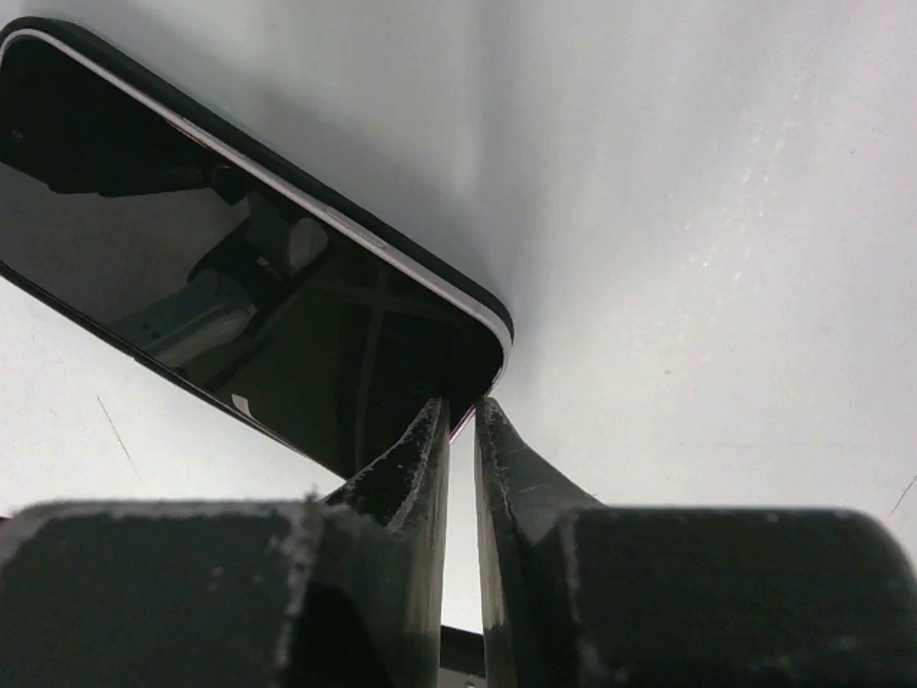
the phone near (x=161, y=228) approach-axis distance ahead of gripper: 4 centimeters
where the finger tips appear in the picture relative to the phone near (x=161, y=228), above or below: below
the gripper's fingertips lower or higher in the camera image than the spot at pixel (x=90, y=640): higher
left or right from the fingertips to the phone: left
